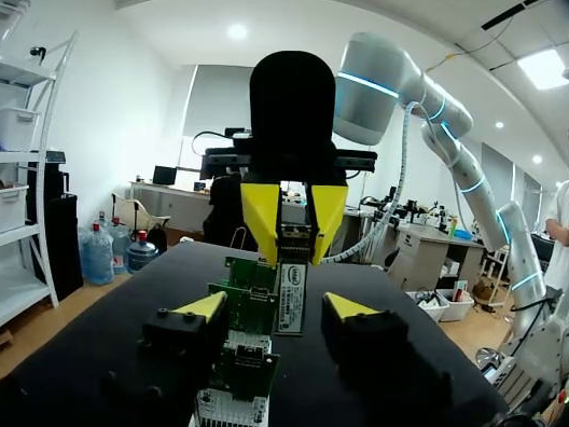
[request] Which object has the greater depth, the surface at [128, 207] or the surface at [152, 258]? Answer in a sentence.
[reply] In this photo, of the surface at [128, 207] and the surface at [152, 258], the more distant one is the surface at [128, 207].
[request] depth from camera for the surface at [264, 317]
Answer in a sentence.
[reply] The z-distance from the camera to the surface at [264, 317] is 0.6 feet.
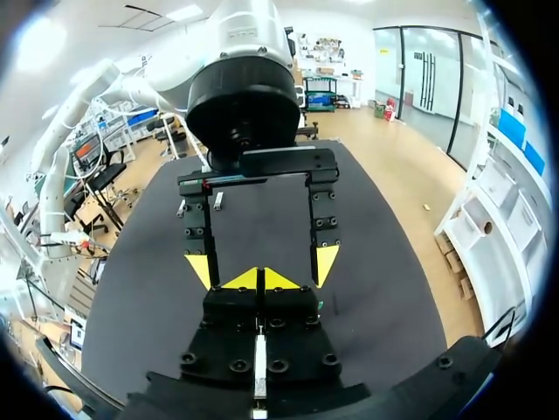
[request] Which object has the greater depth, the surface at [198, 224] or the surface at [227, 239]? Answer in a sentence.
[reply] In this photo, of the surface at [198, 224] and the surface at [227, 239], the more distant one is the surface at [227, 239].
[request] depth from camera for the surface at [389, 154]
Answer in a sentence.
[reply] The z-distance from the camera to the surface at [389, 154] is 6.2 feet.
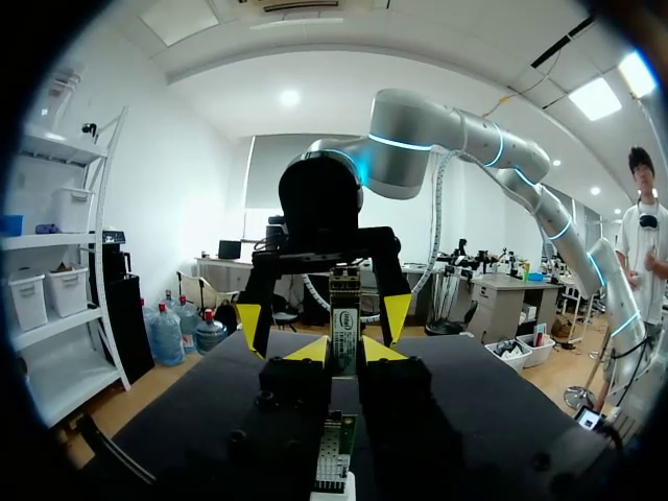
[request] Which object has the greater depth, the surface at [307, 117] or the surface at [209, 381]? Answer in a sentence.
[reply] In this photo, of the surface at [307, 117] and the surface at [209, 381], the more distant one is the surface at [307, 117].
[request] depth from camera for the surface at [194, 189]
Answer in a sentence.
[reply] The z-distance from the camera to the surface at [194, 189] is 6.9 feet.
